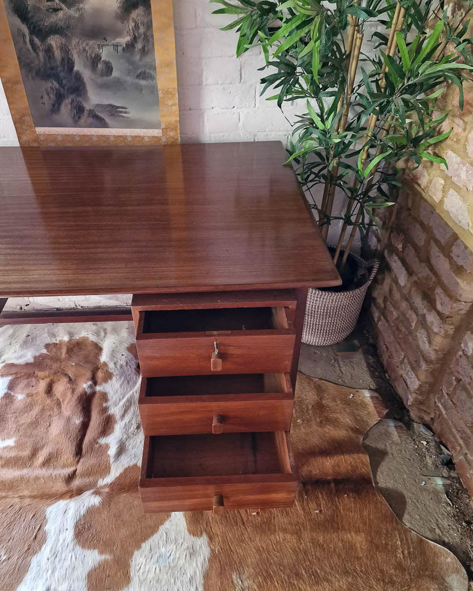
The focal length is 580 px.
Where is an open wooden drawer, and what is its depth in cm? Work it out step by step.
Location: (216, 471)
Endpoints: (141, 475), (292, 469)
Span in the image = √((292 - 141)² + (475 - 469)²) = 151 px
Actual span ≈ 37.2 cm
Distance from the camera = focal length × actual span / span in the image = 580 × 37.2 / 151 = 142.9 cm
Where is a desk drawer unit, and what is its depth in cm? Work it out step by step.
Location: (217, 398)
Endpoints: (215, 512), (217, 294)
Span in the image = √((217 - 215)² + (512 - 294)²) = 218 px
Actual span ≈ 52.0 cm
Distance from the camera = focal length × actual span / span in the image = 580 × 52.0 / 218 = 138.3 cm
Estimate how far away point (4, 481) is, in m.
1.627
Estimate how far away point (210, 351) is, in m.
1.310
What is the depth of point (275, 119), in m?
1.824
